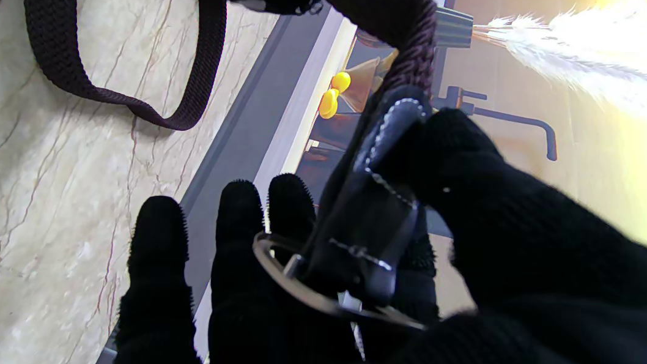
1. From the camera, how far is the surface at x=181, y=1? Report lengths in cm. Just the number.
32.3
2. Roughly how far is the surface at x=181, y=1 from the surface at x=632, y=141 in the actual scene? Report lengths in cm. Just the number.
57.0
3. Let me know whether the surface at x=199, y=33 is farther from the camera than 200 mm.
Yes
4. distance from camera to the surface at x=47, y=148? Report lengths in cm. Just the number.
22.3
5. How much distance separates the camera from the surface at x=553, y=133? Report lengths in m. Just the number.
0.458
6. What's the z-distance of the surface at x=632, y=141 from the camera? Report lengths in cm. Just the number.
44.7
